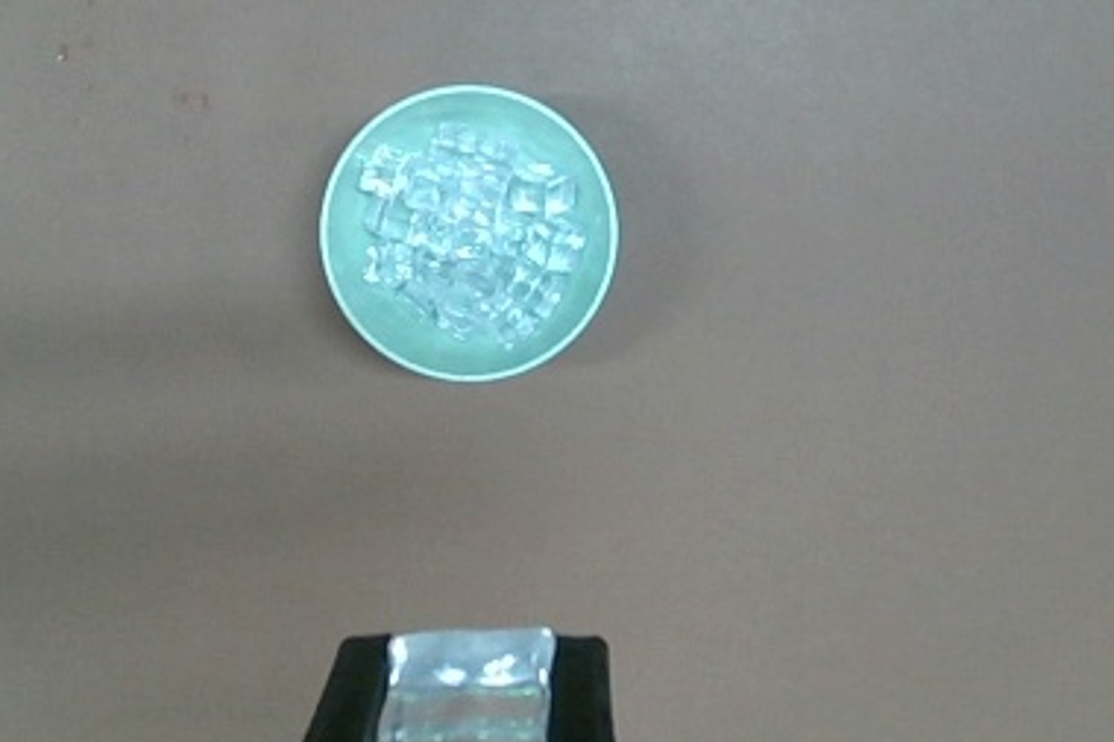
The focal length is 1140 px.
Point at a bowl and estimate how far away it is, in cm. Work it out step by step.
Position in the image: (464, 142)
Opposite edges: (321, 233), (617, 233)
Size in the image = 617 - 321 = 296 px
Real size ≈ 13.7 cm
Depth = focal length · real size / size in the image = 1140 · 13.7 / 296 = 52.8 cm
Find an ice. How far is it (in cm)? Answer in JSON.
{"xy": [464, 720], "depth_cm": 13.8}
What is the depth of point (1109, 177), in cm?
57.2
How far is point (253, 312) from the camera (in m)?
0.567
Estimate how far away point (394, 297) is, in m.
0.540
